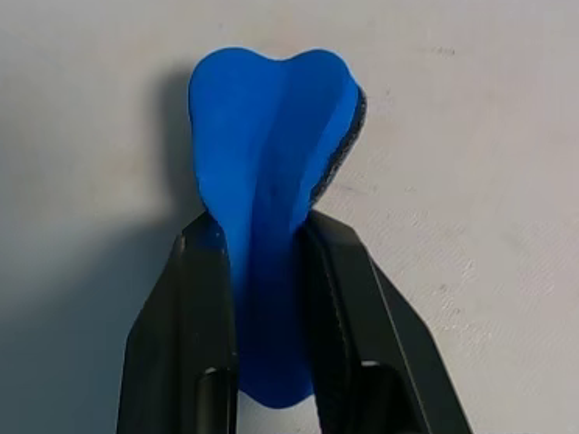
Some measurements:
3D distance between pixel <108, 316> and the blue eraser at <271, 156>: 2.3 in
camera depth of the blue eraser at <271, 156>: 5.1 in
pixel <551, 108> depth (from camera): 6.6 in
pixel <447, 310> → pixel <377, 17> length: 3.2 in
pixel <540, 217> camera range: 6.4 in
